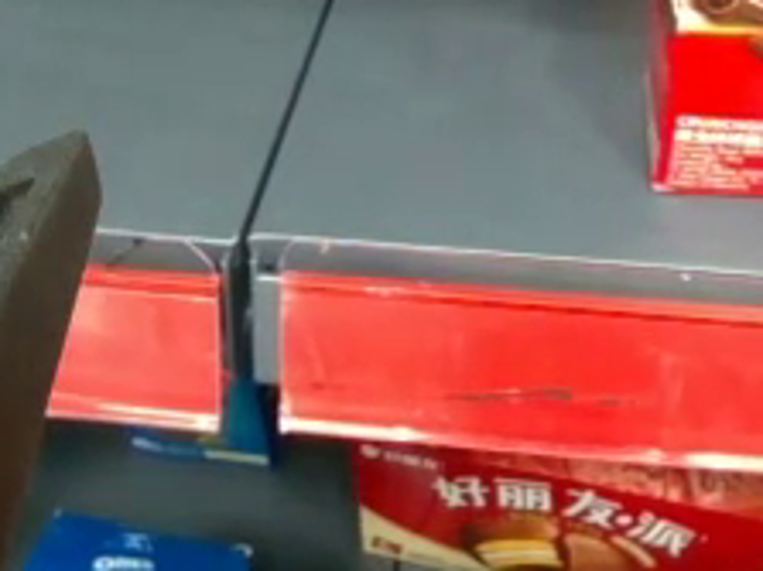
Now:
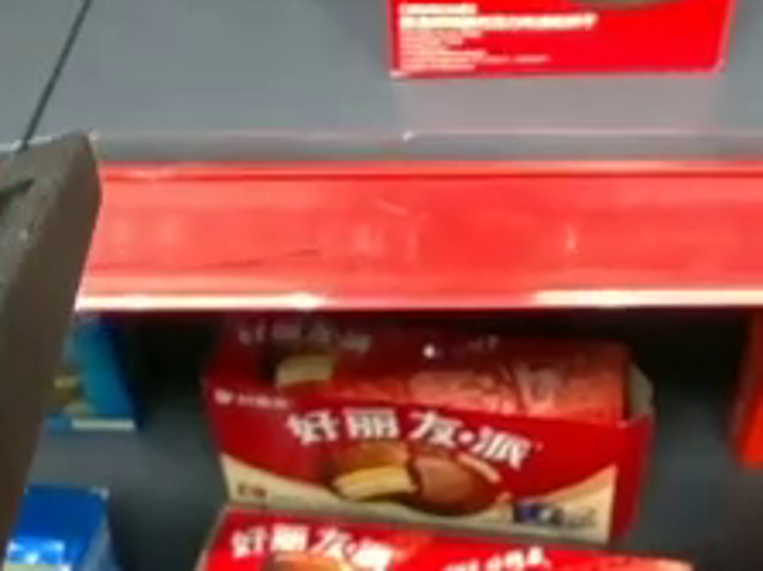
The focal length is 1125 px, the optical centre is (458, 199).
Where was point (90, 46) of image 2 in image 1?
[312, 126]
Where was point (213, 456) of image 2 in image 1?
[351, 508]
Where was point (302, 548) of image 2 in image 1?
out of view
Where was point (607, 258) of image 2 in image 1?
out of view
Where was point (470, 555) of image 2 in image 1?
out of view
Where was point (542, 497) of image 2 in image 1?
out of view
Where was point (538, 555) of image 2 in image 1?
out of view
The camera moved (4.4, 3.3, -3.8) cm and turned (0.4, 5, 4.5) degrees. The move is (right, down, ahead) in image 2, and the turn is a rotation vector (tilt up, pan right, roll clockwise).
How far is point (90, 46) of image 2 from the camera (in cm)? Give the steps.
Match in image 1: (312, 126)
Lens distortion: small
With the camera's turn undone = (312, 126) rotated by (-0.4, -5, -4.5) degrees = (206, 149)
Disparity in x = 206 − 90 = 116 px
Pixels from centre = 206 − 458 = -252 px
Depth = (focal length × move right − pixels from centre × move ahead) ÷ disparity = (1125 × 4.4 − (-252) × (-3.8)) ÷ 116 = (4950 − 957.6) ÷ 116 = 3992.4 ÷ 116 = 34.4 cm
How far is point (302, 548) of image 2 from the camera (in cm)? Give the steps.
Match in image 1: out of view, so can't triangulate
Estimated depth ≈ 54.4 cm
